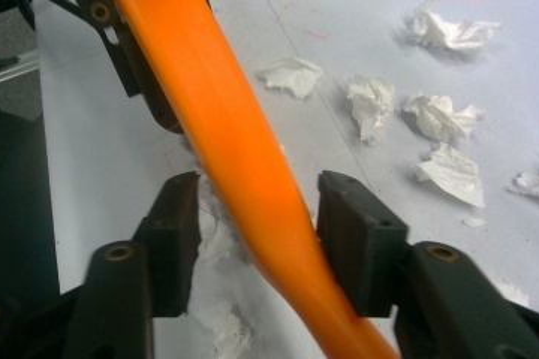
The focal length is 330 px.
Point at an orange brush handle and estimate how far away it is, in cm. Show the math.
Pixel: (178, 35)
Endpoints: (221, 197), (285, 163)
Size in the image = sqrt((285 - 221)**2 + (197 - 163)**2) = 72 px
True size ~ 2.0 cm
Distance from the camera = focal length * true size / size in the image = 330 * 2.0 / 72 = 9.2 cm
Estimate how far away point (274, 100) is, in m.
0.230
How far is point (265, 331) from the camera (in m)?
0.175
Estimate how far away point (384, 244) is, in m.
0.072
